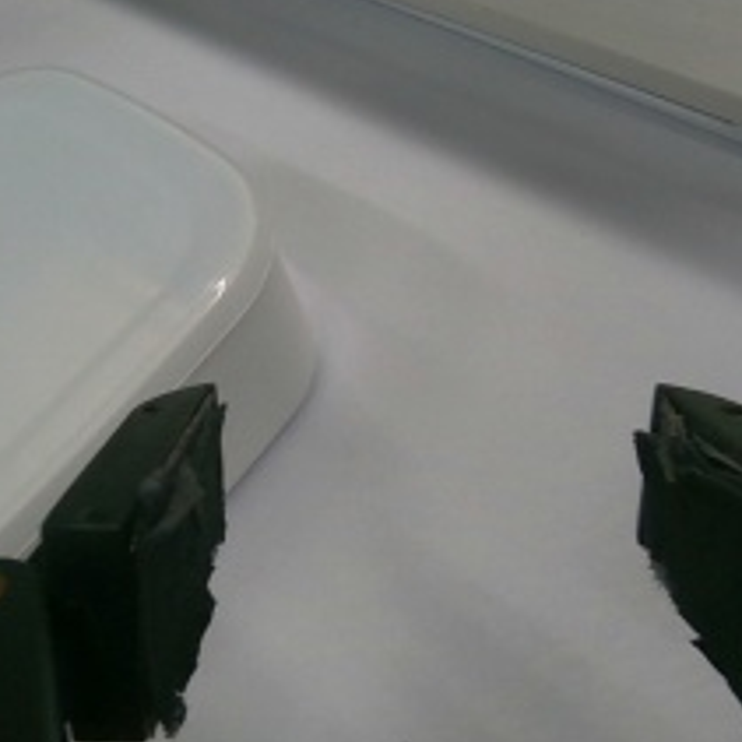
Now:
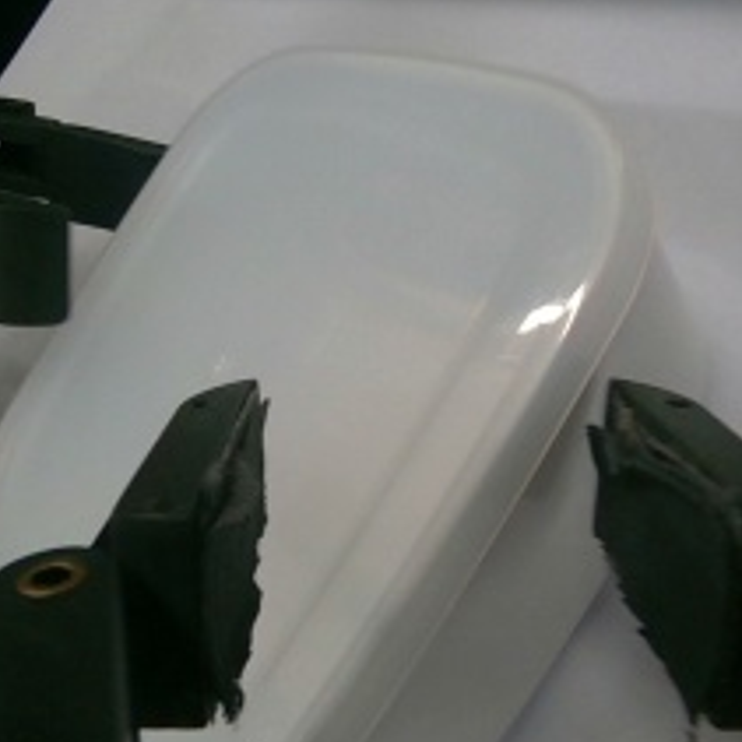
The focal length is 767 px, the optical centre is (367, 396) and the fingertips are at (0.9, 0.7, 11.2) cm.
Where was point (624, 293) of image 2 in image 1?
[252, 285]
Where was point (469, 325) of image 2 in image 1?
[146, 301]
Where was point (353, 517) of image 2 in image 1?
[31, 419]
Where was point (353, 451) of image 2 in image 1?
[42, 375]
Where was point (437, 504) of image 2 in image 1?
[92, 416]
